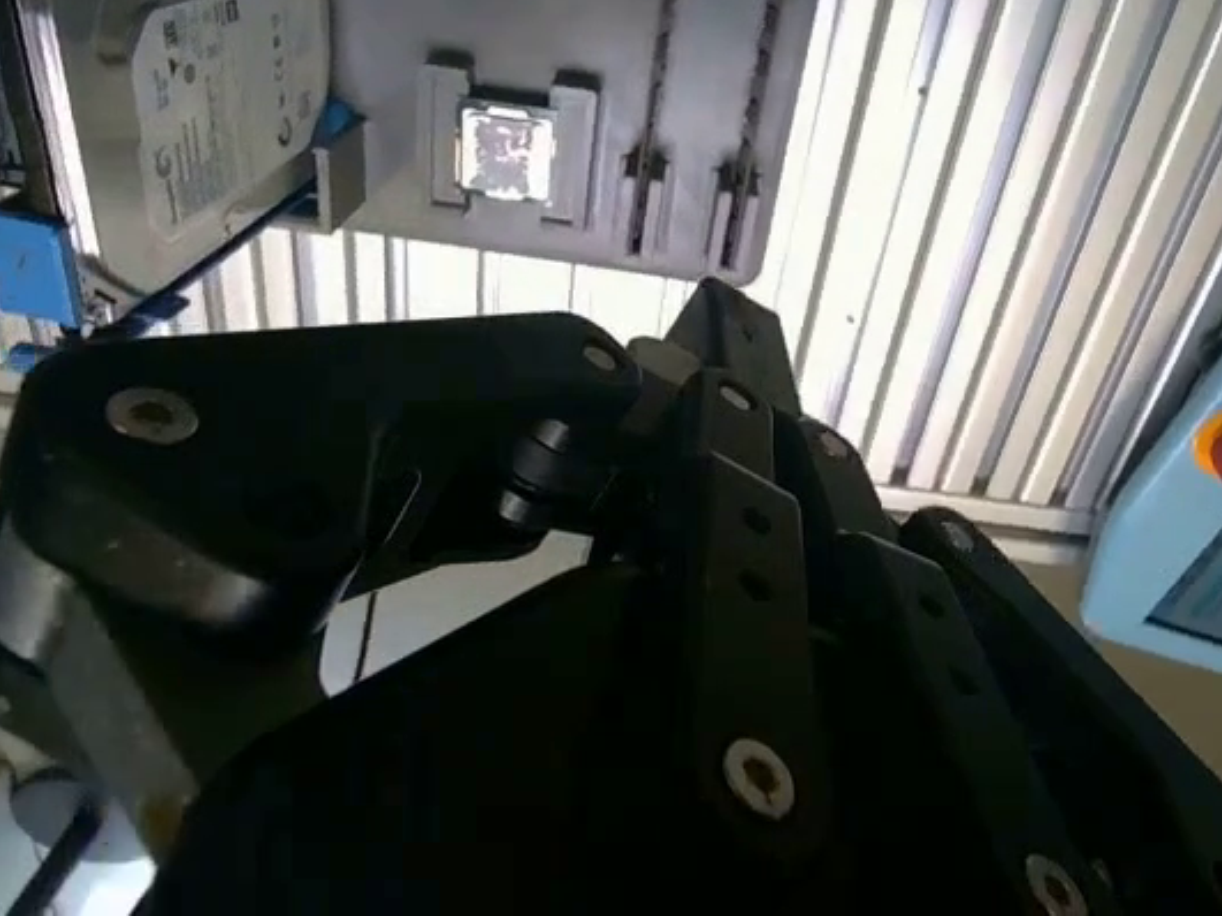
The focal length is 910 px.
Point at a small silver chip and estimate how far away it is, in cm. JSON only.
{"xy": [505, 155], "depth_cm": 33.7}
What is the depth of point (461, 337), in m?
0.102
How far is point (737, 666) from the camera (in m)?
0.072
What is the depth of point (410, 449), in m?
0.092
